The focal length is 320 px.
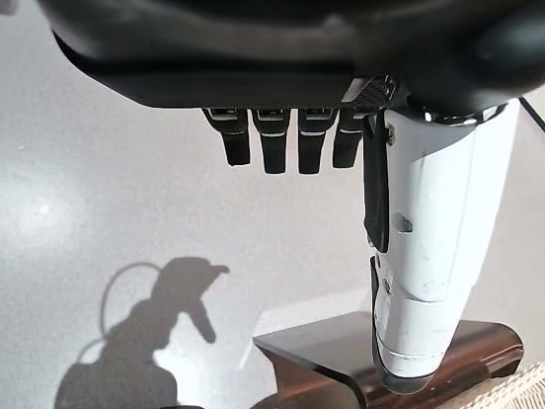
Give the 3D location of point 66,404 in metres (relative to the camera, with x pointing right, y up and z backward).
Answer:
(-0.314, -0.306, -0.521)

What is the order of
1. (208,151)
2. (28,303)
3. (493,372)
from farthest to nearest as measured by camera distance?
(208,151)
(28,303)
(493,372)

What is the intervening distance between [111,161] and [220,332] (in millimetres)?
418

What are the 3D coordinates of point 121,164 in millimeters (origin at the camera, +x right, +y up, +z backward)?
(-318, 86, -701)

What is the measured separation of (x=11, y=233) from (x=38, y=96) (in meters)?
0.304

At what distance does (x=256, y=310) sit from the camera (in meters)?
0.653

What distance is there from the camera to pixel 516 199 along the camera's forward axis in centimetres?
107.2

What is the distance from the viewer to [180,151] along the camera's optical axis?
0.754 metres

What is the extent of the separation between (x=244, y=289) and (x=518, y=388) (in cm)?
46.4

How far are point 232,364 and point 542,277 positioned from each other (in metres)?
0.990

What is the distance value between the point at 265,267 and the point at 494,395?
1.485 ft

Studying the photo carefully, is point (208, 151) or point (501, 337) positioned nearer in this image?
point (501, 337)

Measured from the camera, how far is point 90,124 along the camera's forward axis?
715 millimetres

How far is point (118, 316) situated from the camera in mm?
586

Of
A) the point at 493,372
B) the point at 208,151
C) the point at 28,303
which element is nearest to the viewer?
the point at 493,372

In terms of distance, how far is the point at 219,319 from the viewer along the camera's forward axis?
62.9cm

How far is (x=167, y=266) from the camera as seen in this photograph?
644mm

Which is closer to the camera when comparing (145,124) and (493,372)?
(493,372)

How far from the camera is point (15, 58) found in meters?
0.720

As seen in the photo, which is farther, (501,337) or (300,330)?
(300,330)

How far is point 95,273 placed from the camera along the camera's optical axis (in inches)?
23.79

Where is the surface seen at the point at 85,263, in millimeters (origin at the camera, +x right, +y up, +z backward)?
(-336, -106, -606)

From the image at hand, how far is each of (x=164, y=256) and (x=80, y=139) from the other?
307 mm
